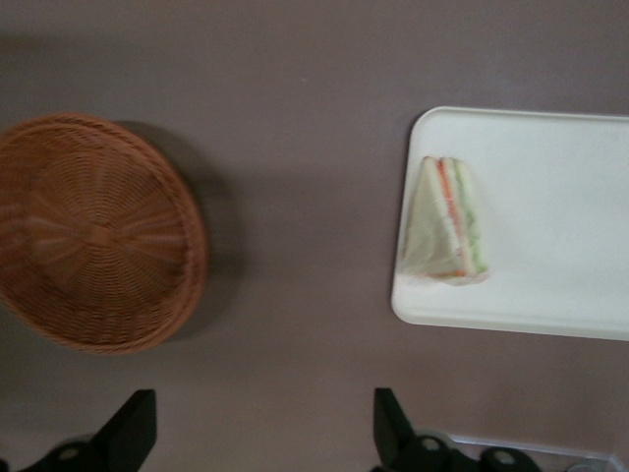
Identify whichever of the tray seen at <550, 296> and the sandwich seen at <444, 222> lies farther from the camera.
tray
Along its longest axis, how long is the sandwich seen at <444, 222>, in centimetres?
14.1
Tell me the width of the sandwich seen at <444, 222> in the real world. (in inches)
3.1
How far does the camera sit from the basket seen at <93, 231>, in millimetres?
483
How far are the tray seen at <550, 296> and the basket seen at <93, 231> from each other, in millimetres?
587
